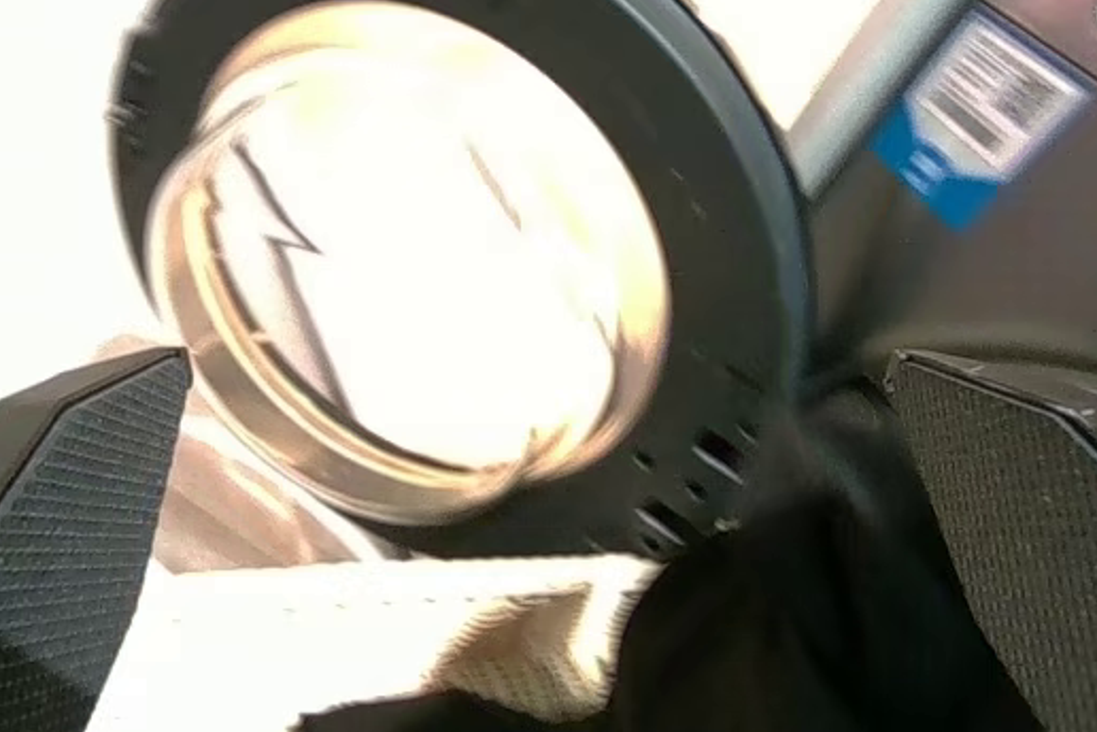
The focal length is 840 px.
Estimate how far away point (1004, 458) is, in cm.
8.6
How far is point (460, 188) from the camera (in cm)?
37.6
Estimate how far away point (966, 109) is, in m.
0.342
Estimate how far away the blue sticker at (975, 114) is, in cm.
34.0
